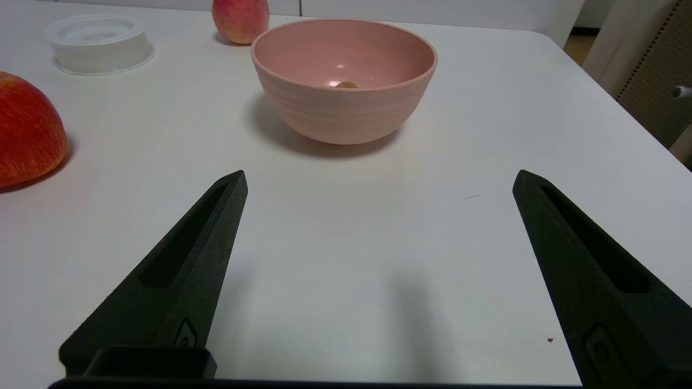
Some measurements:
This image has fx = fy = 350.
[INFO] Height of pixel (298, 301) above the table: 0.0 cm
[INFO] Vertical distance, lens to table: 18.4 cm
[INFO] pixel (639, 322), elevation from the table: 12.5 cm
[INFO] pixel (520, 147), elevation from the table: 0.0 cm
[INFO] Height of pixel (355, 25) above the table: 7.1 cm
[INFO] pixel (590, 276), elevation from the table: 12.1 cm
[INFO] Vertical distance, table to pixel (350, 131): 3.5 cm
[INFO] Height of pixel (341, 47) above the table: 5.1 cm
